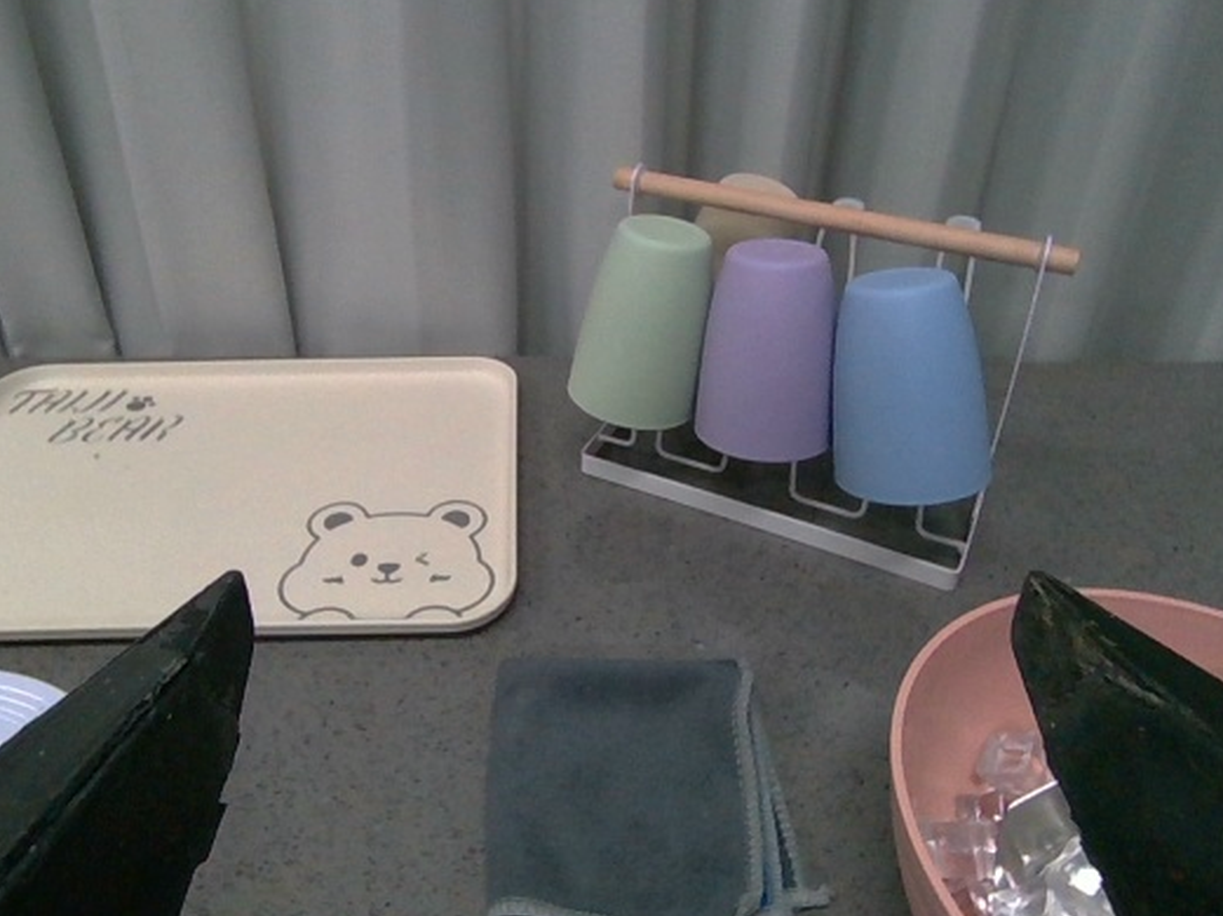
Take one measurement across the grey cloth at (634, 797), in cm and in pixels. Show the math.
Physical size ~ 12.3 cm
Opposite edges: (487, 796), (782, 799)
Size in the image = sqrt((782 - 487)**2 + (799 - 796)**2) = 295 px
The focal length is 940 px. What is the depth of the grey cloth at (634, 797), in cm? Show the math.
Depth = focal length * physical size / size in the image = 940 * 12.3 / 295 = 39.2 cm
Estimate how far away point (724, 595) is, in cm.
50.3
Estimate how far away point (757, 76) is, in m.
0.648
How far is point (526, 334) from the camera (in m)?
0.748
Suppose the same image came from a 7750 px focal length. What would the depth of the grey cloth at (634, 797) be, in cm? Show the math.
Depth = focal length * physical size / size in the image = 7750 * 12.3 / 295 = 323.1 cm
